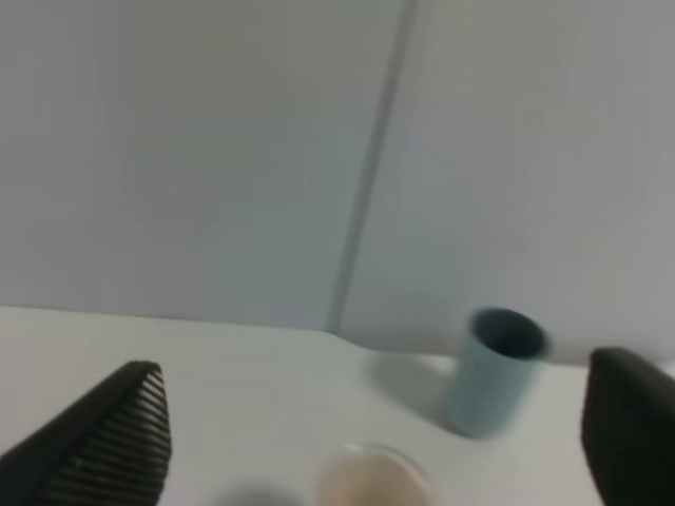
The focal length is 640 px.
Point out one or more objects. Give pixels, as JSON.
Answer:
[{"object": "teal cup", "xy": [496, 369]}]

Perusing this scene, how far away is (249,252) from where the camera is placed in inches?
24.12

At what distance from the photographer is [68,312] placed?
25.86 inches

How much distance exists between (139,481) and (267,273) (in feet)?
1.72

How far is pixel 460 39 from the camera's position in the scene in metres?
0.51

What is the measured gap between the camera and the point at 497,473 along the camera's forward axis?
55.3cm

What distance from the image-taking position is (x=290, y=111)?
0.54 meters

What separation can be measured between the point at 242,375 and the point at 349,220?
181 mm

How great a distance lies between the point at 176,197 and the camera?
1.893 feet

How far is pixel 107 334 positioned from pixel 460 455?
357 millimetres

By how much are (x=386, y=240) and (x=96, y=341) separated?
29.8 centimetres

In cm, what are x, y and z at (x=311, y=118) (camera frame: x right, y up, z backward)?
(-2.1, 11.1, -54.3)

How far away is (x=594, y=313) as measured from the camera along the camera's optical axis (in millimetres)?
671

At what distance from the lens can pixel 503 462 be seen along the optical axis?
0.57 metres

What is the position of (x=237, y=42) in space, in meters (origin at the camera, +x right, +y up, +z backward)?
(-0.078, 0.163, -0.507)
